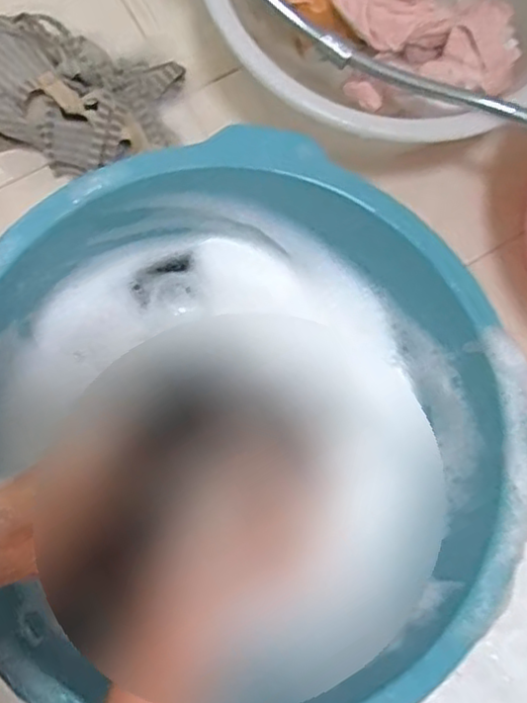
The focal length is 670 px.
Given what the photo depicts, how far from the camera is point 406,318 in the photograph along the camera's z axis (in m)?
0.538

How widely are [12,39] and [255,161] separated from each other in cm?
28.8

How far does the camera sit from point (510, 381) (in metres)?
0.460

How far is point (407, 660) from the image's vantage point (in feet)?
1.405

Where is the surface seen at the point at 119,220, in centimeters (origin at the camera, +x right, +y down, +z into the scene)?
(-10.7, -9.7, 48.2)

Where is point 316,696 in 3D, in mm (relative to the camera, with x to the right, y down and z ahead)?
(31, 209, 418)

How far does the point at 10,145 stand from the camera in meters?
0.635

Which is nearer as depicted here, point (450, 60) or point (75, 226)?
point (75, 226)

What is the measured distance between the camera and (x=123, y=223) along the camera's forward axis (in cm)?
48.9

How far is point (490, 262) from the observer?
68.9 centimetres

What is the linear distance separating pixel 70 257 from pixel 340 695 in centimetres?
34.3

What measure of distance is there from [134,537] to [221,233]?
278mm

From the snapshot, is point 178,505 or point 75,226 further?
point 75,226

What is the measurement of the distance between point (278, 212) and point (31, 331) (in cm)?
21.3

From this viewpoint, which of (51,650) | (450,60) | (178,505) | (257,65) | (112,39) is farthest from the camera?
(112,39)

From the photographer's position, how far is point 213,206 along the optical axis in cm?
49.5

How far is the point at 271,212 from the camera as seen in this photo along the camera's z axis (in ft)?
1.663

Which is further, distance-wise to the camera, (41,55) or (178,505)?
(41,55)

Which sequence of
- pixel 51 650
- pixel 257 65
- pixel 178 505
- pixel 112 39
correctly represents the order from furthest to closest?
pixel 112 39
pixel 257 65
pixel 51 650
pixel 178 505

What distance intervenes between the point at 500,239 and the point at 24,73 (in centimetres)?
48.8

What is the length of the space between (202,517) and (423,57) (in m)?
0.470

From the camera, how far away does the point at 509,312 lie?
0.677 metres

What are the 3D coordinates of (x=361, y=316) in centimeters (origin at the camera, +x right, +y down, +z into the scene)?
(7.5, -2.8, 53.8)
